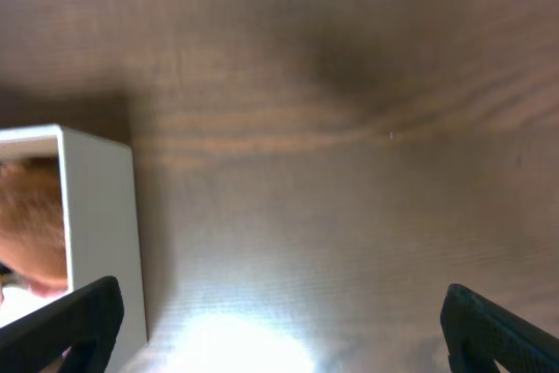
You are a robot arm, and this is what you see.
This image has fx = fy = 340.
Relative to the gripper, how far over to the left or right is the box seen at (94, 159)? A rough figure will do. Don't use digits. left by fourteen centimetres
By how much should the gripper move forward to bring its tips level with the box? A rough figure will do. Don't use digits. sixteen centimetres
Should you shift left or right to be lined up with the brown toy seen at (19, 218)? left
